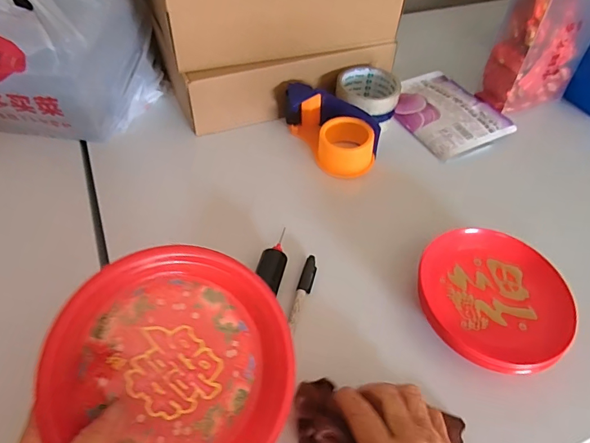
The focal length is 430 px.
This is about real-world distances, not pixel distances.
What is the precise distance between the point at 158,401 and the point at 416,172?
0.426 m

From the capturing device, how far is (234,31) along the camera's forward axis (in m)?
0.551

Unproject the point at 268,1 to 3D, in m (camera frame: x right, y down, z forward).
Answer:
(-0.033, -0.275, 0.541)

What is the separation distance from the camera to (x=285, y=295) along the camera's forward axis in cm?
43.4

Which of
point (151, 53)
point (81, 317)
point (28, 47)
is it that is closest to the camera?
point (81, 317)

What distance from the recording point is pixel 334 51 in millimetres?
604

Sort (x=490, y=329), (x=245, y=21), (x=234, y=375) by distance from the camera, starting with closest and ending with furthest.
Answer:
1. (x=234, y=375)
2. (x=490, y=329)
3. (x=245, y=21)

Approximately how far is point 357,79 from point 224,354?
18.20 inches

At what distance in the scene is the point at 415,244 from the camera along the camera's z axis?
1.637ft

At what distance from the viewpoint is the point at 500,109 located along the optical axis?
25.30 inches

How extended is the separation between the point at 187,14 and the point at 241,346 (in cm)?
39.2

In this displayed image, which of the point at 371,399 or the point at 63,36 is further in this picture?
the point at 63,36

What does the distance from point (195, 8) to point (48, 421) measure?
44.9 centimetres

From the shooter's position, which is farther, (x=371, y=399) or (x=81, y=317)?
(x=371, y=399)

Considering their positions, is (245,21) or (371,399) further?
(245,21)

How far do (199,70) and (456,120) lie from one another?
0.365 m

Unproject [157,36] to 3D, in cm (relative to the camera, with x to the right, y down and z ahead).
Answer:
(-20.8, -27.8, 65.2)

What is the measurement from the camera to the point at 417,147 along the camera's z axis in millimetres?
602

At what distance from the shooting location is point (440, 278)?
1.413 ft

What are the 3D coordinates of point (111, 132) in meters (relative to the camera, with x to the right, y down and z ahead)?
(-0.247, -0.119, 0.583)

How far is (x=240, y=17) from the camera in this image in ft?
1.780

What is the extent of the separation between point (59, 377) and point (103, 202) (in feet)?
0.968

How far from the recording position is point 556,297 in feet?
1.391
